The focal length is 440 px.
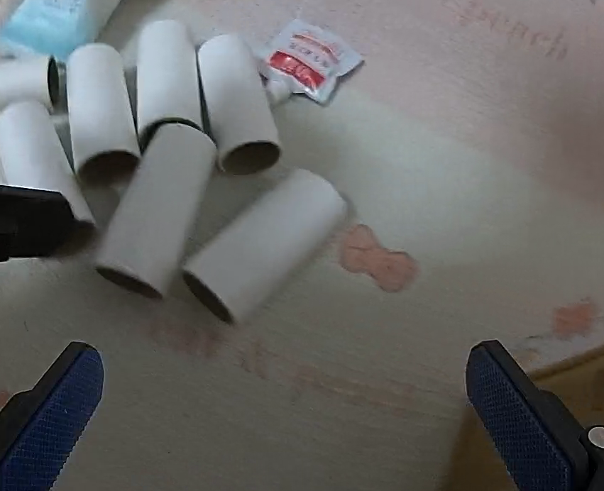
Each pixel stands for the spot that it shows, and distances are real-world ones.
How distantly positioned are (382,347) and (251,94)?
18.8cm

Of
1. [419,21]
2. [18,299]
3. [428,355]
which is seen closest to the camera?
[18,299]

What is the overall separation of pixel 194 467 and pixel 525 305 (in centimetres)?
25.8

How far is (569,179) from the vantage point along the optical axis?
35.9 cm

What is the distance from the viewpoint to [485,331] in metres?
0.290

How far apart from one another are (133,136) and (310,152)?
127mm

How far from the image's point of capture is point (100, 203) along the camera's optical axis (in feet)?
0.868

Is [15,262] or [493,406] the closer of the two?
[493,406]

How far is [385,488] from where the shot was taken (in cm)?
23.1

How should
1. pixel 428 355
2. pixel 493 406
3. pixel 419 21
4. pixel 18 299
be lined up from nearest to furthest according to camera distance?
pixel 493 406 → pixel 18 299 → pixel 428 355 → pixel 419 21

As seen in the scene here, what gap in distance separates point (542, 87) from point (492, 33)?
67 mm

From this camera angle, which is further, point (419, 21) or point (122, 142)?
point (419, 21)

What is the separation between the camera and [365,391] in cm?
25.5

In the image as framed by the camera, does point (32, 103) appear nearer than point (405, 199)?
Yes

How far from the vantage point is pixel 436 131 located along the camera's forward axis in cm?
35.3

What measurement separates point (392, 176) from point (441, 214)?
0.154 ft

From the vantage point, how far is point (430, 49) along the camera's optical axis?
0.345 m

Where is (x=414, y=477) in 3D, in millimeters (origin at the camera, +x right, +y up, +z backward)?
(70, -143, -237)

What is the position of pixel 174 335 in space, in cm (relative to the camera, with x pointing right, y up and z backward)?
(-7.3, -5.3, -24.4)

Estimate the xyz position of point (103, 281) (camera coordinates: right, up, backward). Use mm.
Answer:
(-119, -23, -246)

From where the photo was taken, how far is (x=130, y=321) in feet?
0.789

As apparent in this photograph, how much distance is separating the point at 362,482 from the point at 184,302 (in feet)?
0.495

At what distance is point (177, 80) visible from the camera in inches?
10.85
